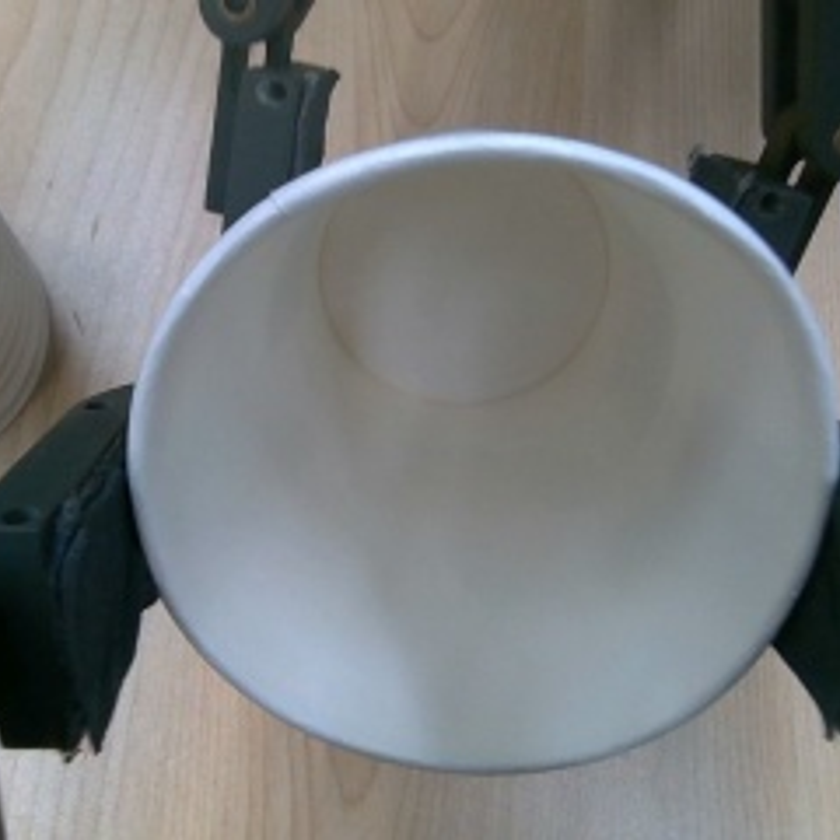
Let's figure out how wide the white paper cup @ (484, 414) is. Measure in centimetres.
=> 7.1cm
